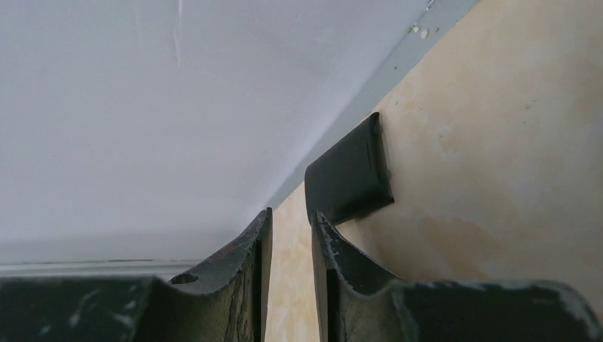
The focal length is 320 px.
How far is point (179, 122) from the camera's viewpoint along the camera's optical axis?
0.214m

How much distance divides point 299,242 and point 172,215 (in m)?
0.264

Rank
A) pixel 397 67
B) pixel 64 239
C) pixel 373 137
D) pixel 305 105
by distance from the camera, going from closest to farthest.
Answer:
pixel 373 137 < pixel 397 67 < pixel 305 105 < pixel 64 239

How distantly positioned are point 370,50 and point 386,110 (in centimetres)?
4.7

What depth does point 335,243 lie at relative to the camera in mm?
101

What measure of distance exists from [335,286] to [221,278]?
0.026m

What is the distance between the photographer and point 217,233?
20.74 inches

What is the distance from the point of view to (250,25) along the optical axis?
144mm

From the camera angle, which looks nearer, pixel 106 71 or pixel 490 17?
pixel 490 17

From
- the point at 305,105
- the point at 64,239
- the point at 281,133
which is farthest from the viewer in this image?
the point at 64,239

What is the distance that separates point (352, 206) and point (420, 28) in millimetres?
85

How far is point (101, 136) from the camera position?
22.5cm

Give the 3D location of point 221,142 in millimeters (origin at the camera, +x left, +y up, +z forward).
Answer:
(62, 22, 244)

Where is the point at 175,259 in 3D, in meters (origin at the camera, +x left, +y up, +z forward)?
(0.294, -0.207, 0.735)

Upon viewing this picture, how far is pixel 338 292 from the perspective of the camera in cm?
6.3

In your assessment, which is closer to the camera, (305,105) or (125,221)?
(305,105)

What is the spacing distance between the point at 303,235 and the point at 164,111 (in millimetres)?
120

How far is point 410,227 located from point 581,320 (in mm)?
79

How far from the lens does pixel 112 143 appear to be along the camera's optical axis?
234 mm

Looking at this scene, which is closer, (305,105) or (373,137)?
(373,137)

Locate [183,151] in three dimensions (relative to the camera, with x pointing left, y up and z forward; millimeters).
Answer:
(95, 15, 256)

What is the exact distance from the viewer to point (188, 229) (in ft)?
1.628

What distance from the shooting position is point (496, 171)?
81mm
